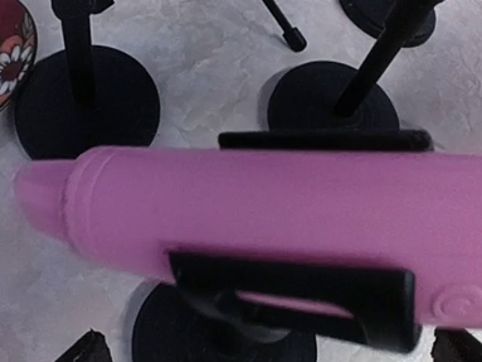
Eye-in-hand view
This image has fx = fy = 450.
Should a rope on the pink microphone be pulled leftwards to centre it in the frame? yes
Would a gripper starting at the right edge of the image have more or less risk of hitting the pink microphone than one at the left edge? more
